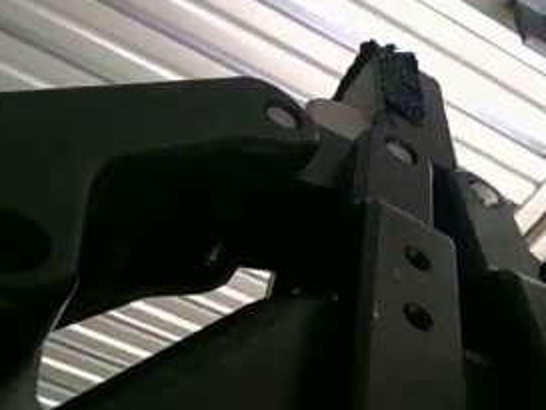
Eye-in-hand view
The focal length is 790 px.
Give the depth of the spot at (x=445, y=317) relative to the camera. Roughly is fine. It's roughly 8 cm from the lens.
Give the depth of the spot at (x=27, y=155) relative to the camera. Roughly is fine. It's roughly 8 cm from the lens.
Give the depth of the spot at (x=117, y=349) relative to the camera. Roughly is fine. It's roughly 53 cm from the lens.
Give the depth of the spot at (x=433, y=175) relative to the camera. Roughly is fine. It's roughly 12 cm from the lens.
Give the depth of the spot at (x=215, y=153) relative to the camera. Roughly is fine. It's roughly 10 cm from the lens.
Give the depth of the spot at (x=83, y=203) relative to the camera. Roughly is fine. It's roughly 8 cm from the lens.
